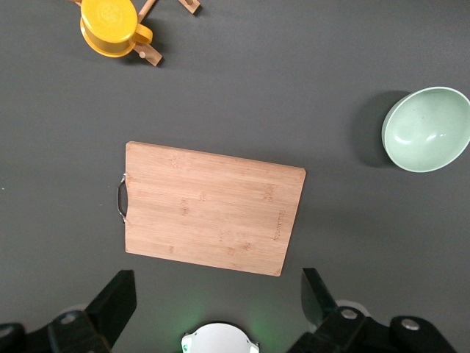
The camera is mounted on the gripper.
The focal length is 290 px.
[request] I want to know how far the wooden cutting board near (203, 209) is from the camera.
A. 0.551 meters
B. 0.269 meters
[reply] A
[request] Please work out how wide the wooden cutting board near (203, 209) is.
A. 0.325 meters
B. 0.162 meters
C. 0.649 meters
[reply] A
